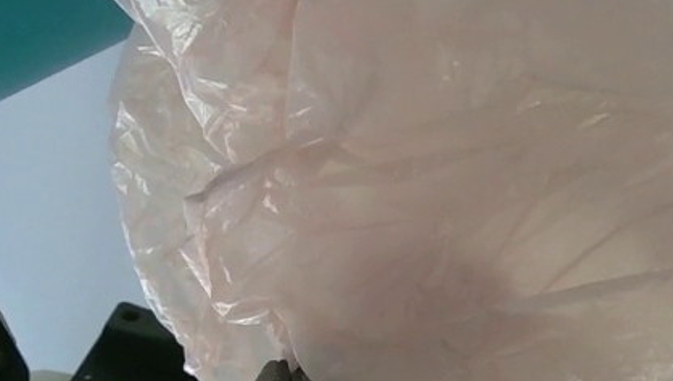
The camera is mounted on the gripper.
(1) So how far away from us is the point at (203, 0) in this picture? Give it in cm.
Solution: 15.2
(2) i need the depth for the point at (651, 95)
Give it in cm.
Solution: 16.8
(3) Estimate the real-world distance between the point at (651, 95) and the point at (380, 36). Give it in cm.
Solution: 6.5
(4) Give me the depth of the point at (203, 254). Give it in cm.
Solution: 15.0
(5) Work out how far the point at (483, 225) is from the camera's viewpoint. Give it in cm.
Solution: 16.0
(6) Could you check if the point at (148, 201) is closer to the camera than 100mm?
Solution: no
